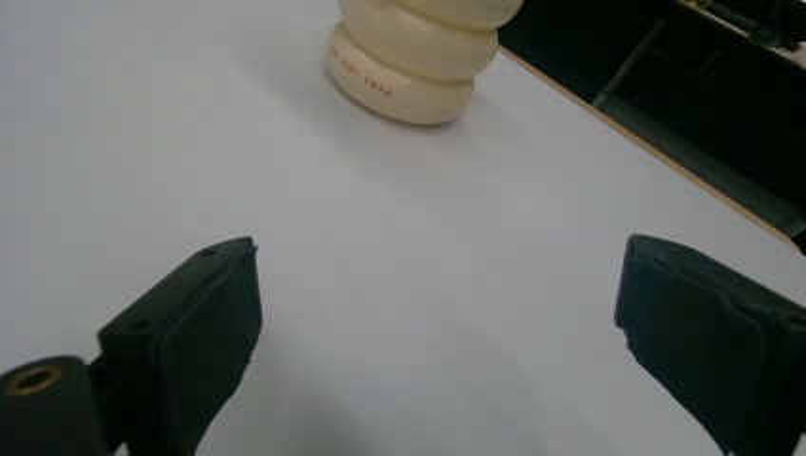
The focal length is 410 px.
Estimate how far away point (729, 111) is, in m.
1.46
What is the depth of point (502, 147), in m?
0.29
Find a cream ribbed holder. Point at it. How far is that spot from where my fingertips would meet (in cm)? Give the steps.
Where the fingertips would meet: pixel (434, 252), depth ≈ 11.2 cm
Cream ribbed holder: pixel (413, 46), depth ≈ 22.5 cm
Forward = object depth - fingertip depth = 22.5 - 11.2 = 11.3 cm
Right of the fingertips ≈ -0.3 cm
Down from the fingertips ≈ -10.5 cm
Distance = √(forward² + right² + down²) = √(11.3² + (-0.3)² + (-10.5)²) = 15.4 cm
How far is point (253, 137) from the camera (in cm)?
20.4
